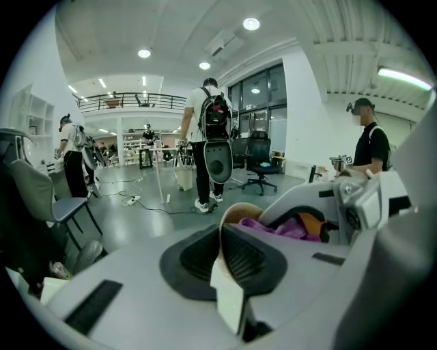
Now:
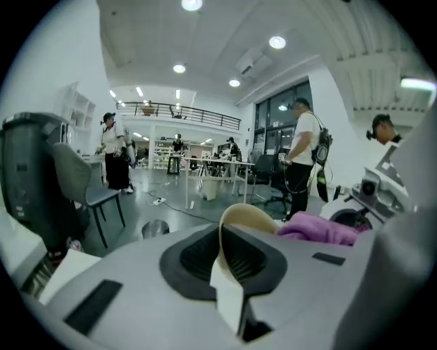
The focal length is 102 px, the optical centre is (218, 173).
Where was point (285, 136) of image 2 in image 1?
[259, 119]
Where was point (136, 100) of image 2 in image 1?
[99, 92]
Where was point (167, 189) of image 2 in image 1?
[141, 185]
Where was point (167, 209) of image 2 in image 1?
[141, 208]
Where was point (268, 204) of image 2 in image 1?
[246, 187]
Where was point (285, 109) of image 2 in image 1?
[258, 91]
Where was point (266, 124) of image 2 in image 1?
[239, 107]
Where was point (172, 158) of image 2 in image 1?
[143, 151]
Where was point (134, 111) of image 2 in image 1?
[98, 105]
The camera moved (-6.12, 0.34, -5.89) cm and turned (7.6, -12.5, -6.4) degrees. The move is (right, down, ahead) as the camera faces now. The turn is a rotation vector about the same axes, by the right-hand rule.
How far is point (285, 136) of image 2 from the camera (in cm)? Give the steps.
Same point in image 1: (259, 119)
Lens distortion: too large to triangulate
Depth by eye ≈ 379.1 cm
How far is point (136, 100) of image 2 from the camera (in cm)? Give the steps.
Same point in image 1: (99, 92)
Lens distortion: too large to triangulate
Depth by eye ≈ 433.2 cm
